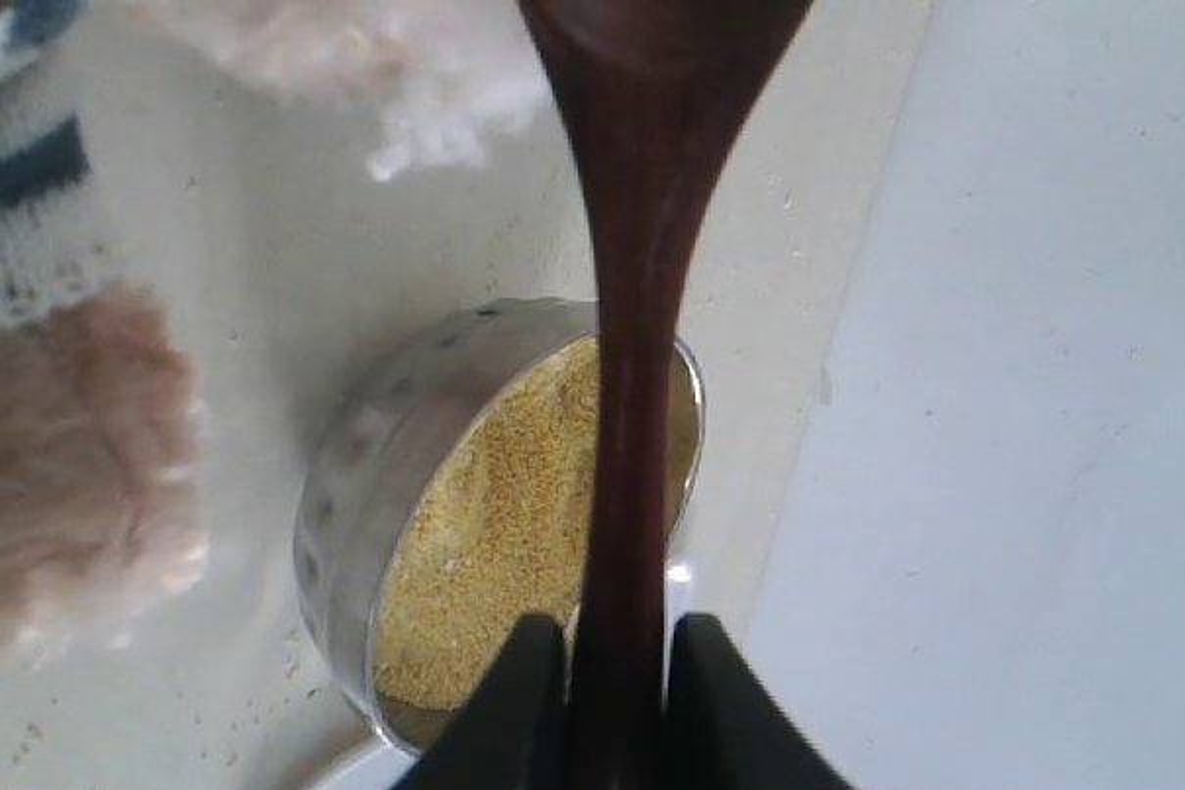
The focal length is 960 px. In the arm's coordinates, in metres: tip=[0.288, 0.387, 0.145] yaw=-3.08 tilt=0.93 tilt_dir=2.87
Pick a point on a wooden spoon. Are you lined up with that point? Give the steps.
Wooden spoon: at (659, 79)
Spot straight below the gripper: (11, 293)
Error right in the picture ≈ 0.027 m
Error up in the picture ≈ 0.064 m
Picture right, in the arm's axes = (cos(yaw), sin(yaw)) = (cos(-3.08), sin(-3.08)) = (-0.998, -0.062)
Picture up, in the arm's axes = (-sin(yaw), cos(yaw)) = (0.062, -0.998)
Move = error right × picture right + error up × picture up = 0.027 × (-0.998, -0.062) + 0.064 × (0.062, -0.998) = (-0.023, -0.066) m
Goal = tip + move = (0.288, 0.387) + (-0.023, -0.066) = (0.265, 0.321) m
Distance to move = √((-0.023)² + (-0.066)²) = 0.070 m
Lined up (within 0.02 m)? 0.070 ≥ 0.02, so no
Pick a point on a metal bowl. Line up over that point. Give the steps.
Metal bowl: at (398, 426)
Spot straight below the gripper: (11, 293)
Error right in the picture ≈ 0.053 m
Error up in the picture ≈ -0.038 m
Picture right, in the arm's axes = (cos(yaw), sin(yaw)) = (cos(-3.08), sin(-3.08)) = (-0.998, -0.062)
Picture up, in the arm's axes = (-sin(yaw), cos(yaw)) = (0.062, -0.998)
Move = error right × picture right + error up × picture up = 0.053 × (-0.998, -0.062) + (-0.038) × (0.062, -0.998) = (-0.055, 0.035) m
Goal = tip + move = (0.288, 0.387) + (-0.055, 0.035) = (0.233, 0.422) m
Distance to move = √((-0.055)² + 0.035²) = 0.065 m
Lined up before the move (within 0.02 m)? 0.065 ≥ 0.02, so no
